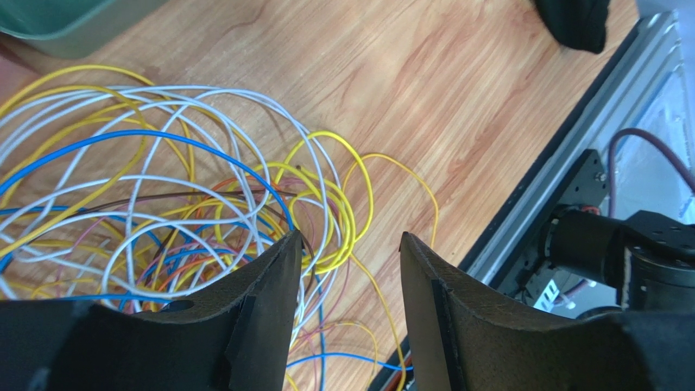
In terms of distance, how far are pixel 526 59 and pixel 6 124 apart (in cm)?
34.7

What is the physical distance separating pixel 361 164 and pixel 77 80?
15.2 cm

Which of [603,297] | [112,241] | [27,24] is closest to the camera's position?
[27,24]

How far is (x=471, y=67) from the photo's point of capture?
27.4cm

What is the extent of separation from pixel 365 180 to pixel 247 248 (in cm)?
8.5

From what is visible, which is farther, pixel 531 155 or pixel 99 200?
pixel 531 155

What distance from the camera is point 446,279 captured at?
9.3cm

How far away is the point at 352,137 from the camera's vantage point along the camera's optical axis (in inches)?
9.18

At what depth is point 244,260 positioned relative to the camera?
0.20m

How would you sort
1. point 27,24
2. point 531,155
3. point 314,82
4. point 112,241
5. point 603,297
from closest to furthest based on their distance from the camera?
point 27,24, point 112,241, point 314,82, point 531,155, point 603,297

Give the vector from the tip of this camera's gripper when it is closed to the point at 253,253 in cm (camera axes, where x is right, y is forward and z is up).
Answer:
(-5.7, 5.8, -1.3)

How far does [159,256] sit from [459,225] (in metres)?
0.23

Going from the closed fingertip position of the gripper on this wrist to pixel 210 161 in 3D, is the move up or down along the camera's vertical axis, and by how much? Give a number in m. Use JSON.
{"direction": "up", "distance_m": 0.039}

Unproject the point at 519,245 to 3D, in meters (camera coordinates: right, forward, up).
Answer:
(0.165, 0.346, -0.046)

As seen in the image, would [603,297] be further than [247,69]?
Yes

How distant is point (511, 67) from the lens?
297 mm

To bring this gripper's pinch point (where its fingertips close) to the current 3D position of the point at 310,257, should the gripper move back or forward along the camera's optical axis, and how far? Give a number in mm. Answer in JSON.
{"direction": "forward", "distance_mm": 78}

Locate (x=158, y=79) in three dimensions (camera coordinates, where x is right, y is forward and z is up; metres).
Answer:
(-0.095, 0.172, 0.059)

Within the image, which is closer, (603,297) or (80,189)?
(80,189)

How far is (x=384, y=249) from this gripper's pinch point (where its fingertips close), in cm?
12.0

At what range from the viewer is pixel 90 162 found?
164 mm

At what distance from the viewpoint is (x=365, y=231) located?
0.807ft

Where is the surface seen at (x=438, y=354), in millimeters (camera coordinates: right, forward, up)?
(20, 82, -36)

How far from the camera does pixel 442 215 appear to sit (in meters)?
0.29

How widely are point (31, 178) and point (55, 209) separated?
16 mm

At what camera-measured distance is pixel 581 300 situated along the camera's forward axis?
1.412ft

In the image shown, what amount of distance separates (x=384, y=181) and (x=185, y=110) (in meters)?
0.14
